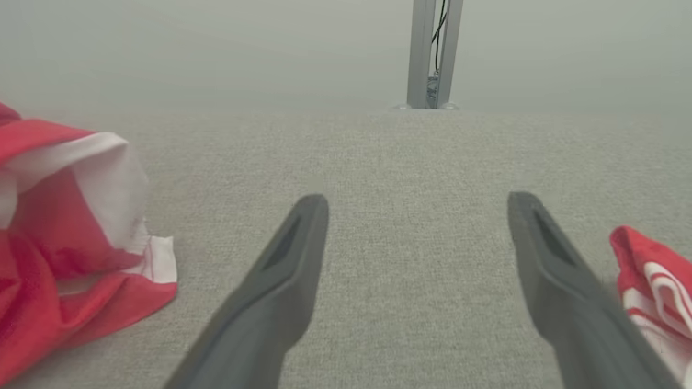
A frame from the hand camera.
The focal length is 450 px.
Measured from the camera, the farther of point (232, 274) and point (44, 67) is point (44, 67).
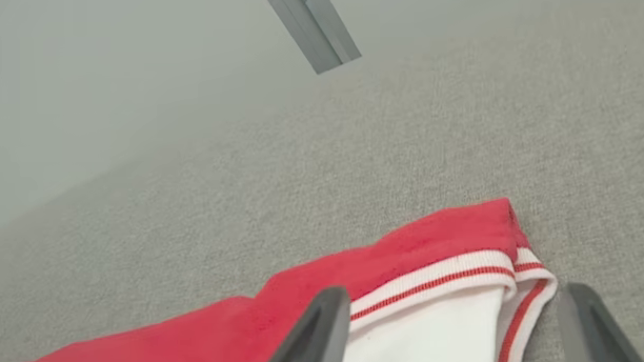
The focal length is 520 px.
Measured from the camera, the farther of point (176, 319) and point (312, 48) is point (312, 48).
